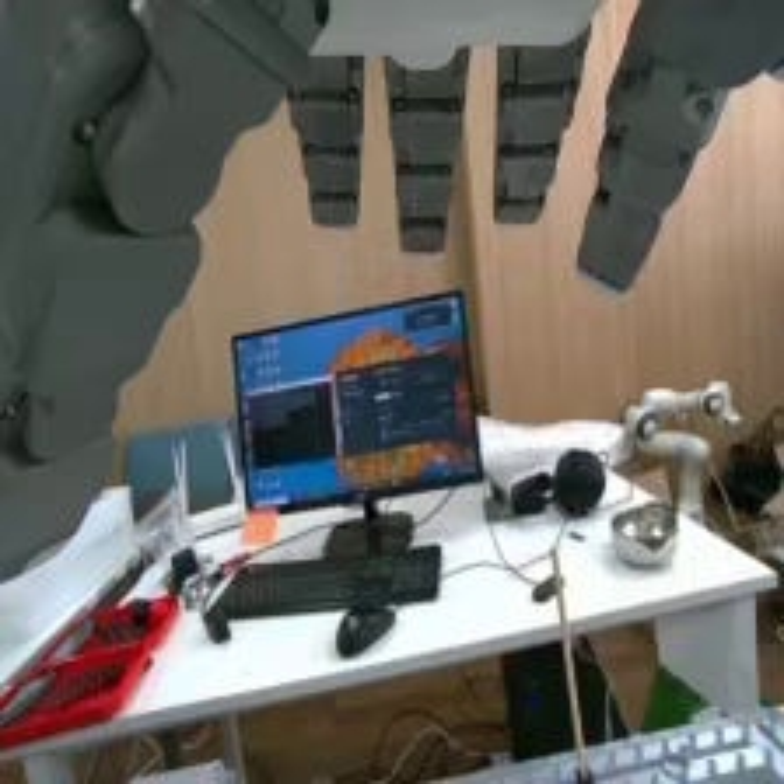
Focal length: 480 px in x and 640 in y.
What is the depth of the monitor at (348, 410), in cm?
111.2
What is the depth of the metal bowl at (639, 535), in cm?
80.0
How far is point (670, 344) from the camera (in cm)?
276.4
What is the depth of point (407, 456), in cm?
107.5
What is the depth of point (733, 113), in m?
2.721
